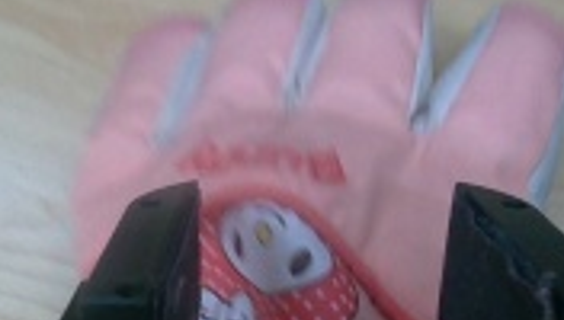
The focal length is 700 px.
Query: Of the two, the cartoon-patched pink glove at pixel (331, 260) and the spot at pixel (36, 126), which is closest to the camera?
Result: the cartoon-patched pink glove at pixel (331, 260)
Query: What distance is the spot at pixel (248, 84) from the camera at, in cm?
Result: approx. 15.0 cm
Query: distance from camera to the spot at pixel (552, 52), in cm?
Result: approx. 16.1 cm
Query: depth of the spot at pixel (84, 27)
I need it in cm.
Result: approx. 20.9 cm
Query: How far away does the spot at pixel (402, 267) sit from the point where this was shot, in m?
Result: approx. 0.108 m
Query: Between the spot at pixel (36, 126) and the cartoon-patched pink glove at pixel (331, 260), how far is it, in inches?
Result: approx. 4.2 in
